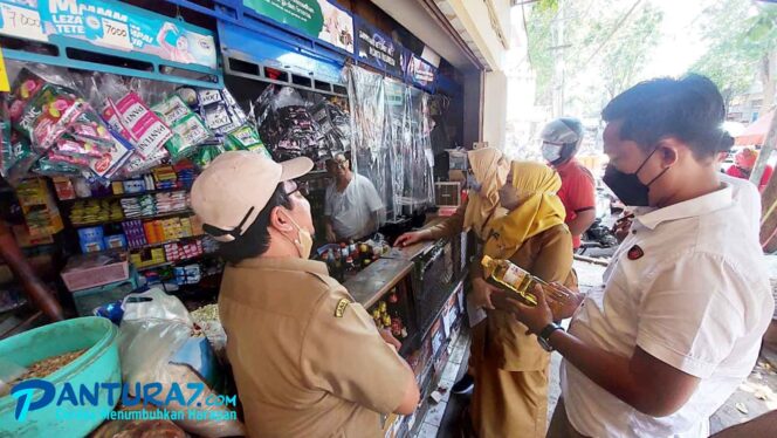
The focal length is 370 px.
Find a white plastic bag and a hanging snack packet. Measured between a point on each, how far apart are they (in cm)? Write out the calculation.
White plastic bag: at (155, 307), depth ≈ 95.1 cm
Hanging snack packet: at (142, 124), depth ≈ 102.2 cm
Difference in the image plane ≈ 49.9 cm
Depth difference = 102.2 - 95.1 = 7.1 cm
Straight-line distance = sqrt(difference in the image plane^2 + depth difference^2) = sqrt(49.9^2 + 7.1^2) = 50.4 cm
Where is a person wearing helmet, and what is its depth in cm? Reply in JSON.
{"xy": [570, 173], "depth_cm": 227.8}
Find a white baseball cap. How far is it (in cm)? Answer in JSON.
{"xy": [240, 190], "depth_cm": 84.8}
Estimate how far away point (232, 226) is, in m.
0.854
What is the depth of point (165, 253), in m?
2.733
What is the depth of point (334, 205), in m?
2.375
